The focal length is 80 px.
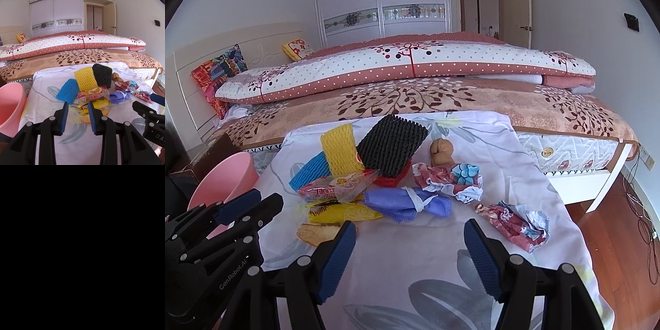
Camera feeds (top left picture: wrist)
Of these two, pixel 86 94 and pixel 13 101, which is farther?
pixel 13 101

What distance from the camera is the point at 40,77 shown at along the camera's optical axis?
312 mm

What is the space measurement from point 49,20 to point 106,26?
86.26 inches

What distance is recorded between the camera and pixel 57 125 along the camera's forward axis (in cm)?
6.9

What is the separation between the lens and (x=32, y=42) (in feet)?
1.593

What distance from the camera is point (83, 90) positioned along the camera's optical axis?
21.2 cm

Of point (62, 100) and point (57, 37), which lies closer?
point (62, 100)

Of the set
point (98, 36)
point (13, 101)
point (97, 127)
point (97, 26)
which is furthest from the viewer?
point (97, 26)

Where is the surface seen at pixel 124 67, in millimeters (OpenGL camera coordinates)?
(248, 87, -401)

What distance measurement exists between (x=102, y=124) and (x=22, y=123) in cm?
20.1

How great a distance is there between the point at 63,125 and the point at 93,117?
3.6 cm

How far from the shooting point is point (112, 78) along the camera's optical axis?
299 mm

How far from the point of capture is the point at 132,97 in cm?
22.9

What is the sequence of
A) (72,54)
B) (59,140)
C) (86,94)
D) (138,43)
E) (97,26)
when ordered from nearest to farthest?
(59,140) → (86,94) → (72,54) → (138,43) → (97,26)

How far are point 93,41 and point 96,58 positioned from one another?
0.647ft

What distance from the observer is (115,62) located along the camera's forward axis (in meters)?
0.419

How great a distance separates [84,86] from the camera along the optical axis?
9.17 inches

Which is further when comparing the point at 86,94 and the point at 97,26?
the point at 97,26

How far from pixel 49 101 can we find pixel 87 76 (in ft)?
0.450

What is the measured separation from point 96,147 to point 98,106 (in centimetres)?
10.3

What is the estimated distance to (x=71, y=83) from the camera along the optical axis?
245 millimetres

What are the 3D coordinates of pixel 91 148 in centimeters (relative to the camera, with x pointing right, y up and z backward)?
(2.2, -13.6, -11.8)

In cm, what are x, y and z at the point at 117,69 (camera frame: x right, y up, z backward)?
(18.2, 7.0, -37.7)
